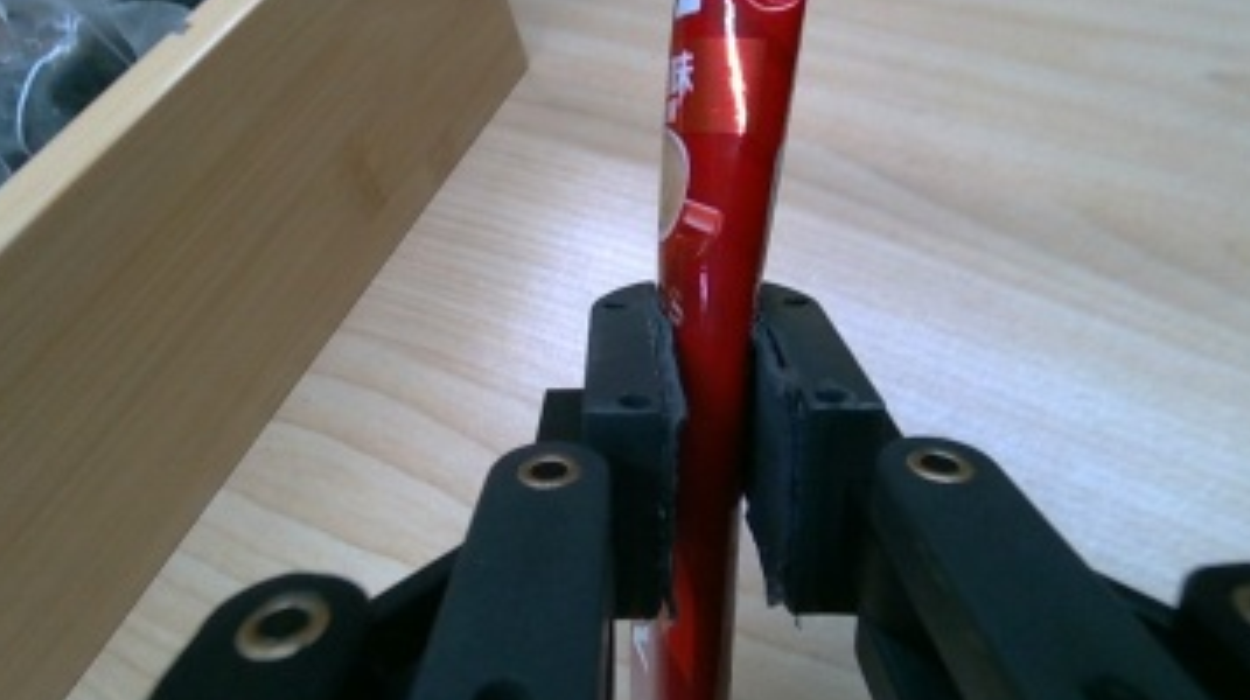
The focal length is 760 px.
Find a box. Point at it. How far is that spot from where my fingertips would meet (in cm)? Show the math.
Where the fingertips would meet: pixel (696, 334), depth ≈ 11.2 cm
Box: pixel (124, 306), depth ≈ 14.0 cm
Forward = object depth - fingertip depth = 14.0 - 11.2 = 2.8 cm
Right of the fingertips ≈ -10.3 cm
Down from the fingertips ≈ -0.4 cm
Straight-line distance = √(forward² + right² + down²) = √(2.8² + (-10.3)² + (-0.4)²) = 10.7 cm
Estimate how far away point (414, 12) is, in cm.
18.6
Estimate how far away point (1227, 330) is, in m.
0.158
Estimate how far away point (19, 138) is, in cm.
15.1
